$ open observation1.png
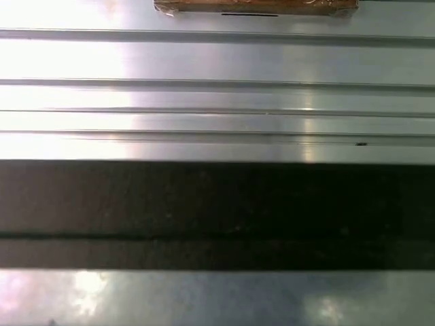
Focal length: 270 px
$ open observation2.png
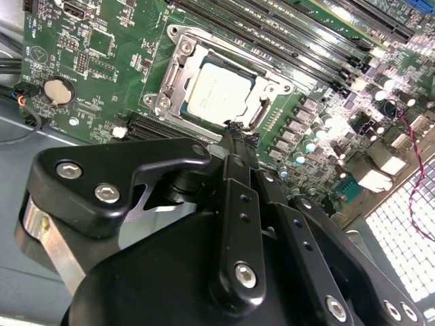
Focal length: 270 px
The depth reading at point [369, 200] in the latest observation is 241 millimeters.
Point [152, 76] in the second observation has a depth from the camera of 205 millimeters.
